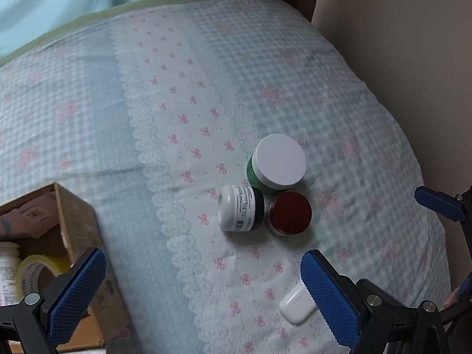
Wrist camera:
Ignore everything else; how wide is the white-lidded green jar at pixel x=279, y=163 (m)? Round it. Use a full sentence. The white-lidded green jar at pixel x=279, y=163 is approximately 0.07 m in width.
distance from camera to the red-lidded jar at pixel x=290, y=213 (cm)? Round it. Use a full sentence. The red-lidded jar at pixel x=290, y=213 sits 27 cm from the camera.
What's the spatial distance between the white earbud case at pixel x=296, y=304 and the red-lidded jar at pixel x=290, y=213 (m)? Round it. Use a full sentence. The Euclidean distance from the white earbud case at pixel x=296, y=304 to the red-lidded jar at pixel x=290, y=213 measures 0.12 m.
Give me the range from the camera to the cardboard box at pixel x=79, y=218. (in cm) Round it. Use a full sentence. From the viewpoint of this photo, the cardboard box at pixel x=79, y=218 is 23 cm away.
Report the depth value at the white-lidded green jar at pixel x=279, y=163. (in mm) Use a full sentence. Relative to the camera, the white-lidded green jar at pixel x=279, y=163 sits at a depth of 270 mm.
